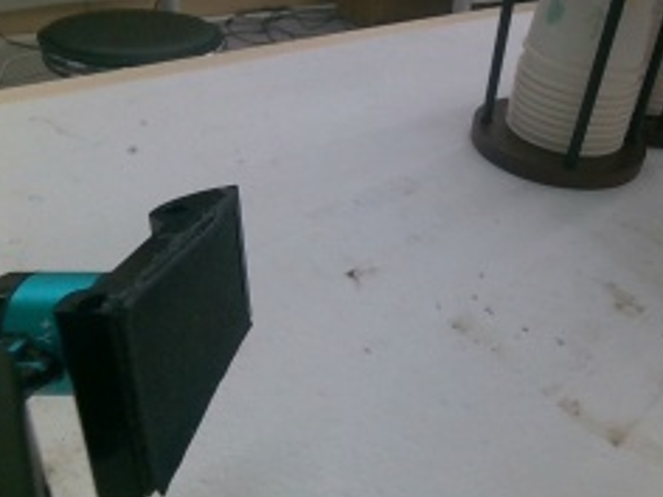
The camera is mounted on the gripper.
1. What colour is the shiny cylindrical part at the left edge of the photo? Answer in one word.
Teal
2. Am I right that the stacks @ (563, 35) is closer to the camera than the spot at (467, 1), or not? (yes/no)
yes
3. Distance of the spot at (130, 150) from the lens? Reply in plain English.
The spot at (130, 150) is at a depth of 34.4 cm.
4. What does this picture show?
A black gripper part with a shiny teal piece is over a stained white tabletop, with stacked paper cups in a dark holder at the upper right and a round dark stool in the background.
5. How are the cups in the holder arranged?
They are nested together in a stack.
